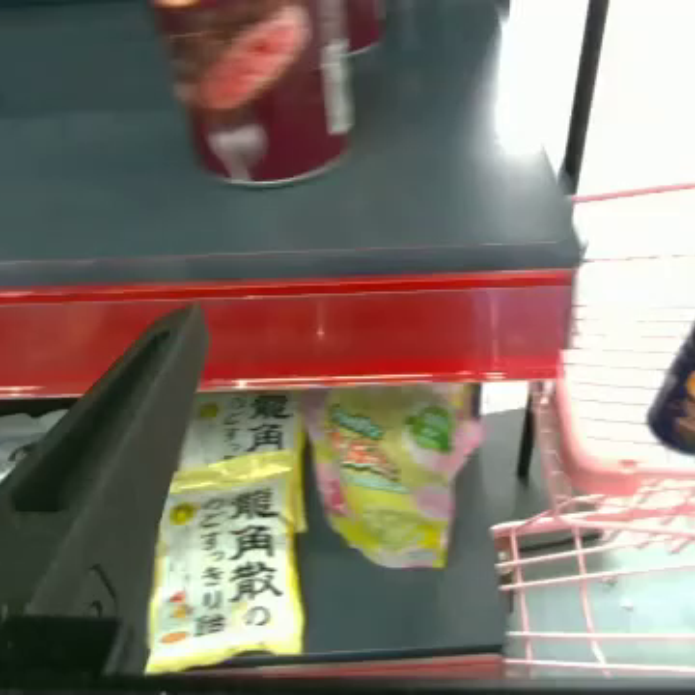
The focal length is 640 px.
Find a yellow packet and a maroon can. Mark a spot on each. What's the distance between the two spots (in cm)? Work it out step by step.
Yellow packet: at (228, 599), depth ~ 49.8 cm
Maroon can: at (257, 49), depth ~ 20.4 cm
Gap across the image ~ 30.9 cm
Depth gap = 49.8 - 20.4 = 29.4 cm
Straight-line distance = sqrt(gap across the image**2 + depth gap**2) = sqrt(30.9**2 + 29.4**2) = 42.7 cm
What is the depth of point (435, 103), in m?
0.277
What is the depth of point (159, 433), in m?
0.102
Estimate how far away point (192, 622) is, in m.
0.491
